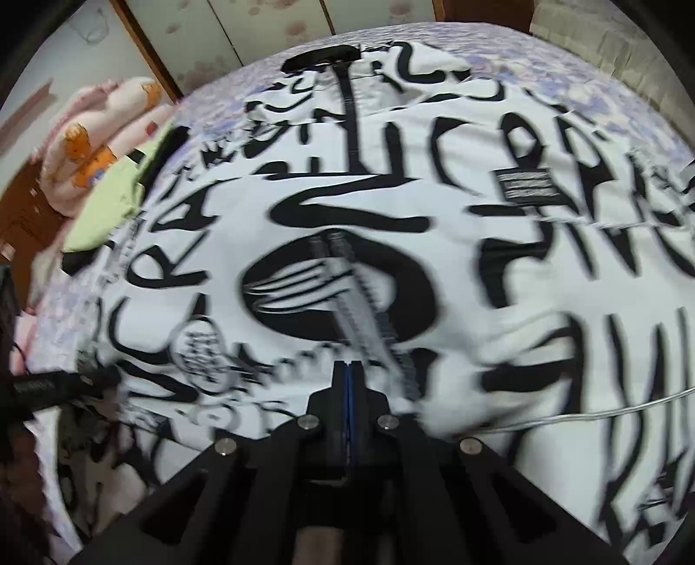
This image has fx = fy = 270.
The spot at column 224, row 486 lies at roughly 5 cm from the camera.
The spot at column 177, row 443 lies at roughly 11 cm from the camera.
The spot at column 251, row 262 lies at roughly 15 cm from the camera.
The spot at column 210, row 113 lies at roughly 44 cm from the camera.
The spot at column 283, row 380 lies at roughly 12 cm from the camera.
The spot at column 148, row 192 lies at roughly 29 cm from the camera.
